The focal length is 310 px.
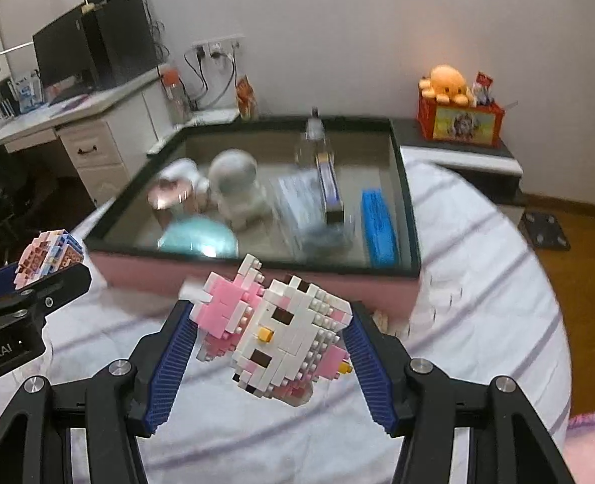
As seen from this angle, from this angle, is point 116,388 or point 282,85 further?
point 282,85

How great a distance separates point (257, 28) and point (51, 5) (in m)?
1.31

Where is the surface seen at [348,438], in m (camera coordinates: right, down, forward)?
(0.034, 0.121, 0.162)

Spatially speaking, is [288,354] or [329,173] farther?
[329,173]

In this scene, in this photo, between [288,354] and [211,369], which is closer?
[288,354]

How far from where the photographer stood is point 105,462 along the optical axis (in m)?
0.04

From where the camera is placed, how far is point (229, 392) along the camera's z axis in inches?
7.50

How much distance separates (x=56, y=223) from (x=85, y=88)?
99.2 centimetres

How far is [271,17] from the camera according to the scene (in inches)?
40.08

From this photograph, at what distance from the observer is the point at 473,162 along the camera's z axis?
944 mm

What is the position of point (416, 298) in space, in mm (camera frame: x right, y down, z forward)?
(82, 39, 201)

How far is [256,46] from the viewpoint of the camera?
3.662ft

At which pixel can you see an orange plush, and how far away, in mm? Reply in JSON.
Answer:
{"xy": [447, 84], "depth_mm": 908}

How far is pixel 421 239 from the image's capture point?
0.28 metres

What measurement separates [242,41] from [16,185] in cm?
149.2

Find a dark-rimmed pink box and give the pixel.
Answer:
(329, 285)

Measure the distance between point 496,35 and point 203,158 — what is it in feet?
4.24

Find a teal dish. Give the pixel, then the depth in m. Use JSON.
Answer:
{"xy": [199, 240], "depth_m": 0.246}

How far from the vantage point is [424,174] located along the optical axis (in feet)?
1.15

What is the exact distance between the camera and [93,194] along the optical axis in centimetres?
113.8
